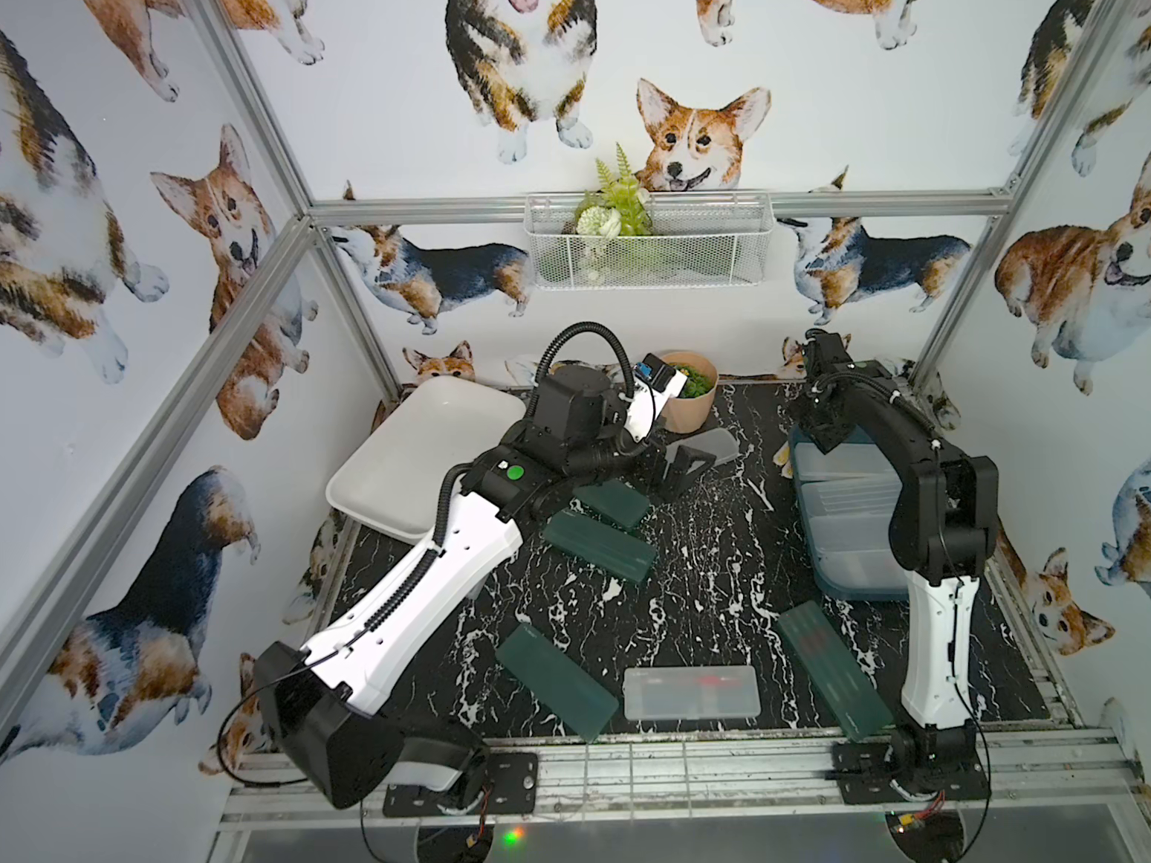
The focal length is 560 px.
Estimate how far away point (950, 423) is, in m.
1.189
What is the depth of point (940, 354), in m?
1.189
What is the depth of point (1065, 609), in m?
0.883
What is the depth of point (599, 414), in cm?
54.9
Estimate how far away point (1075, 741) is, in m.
0.799
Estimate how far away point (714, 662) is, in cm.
86.0
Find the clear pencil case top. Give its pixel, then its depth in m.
(720, 444), 1.136 m
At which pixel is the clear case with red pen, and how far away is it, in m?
(716, 692), 0.824 m
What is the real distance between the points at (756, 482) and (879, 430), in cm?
41.4
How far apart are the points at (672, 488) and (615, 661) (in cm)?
38.9
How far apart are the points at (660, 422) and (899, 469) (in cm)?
28.8
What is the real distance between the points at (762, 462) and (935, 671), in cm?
52.5
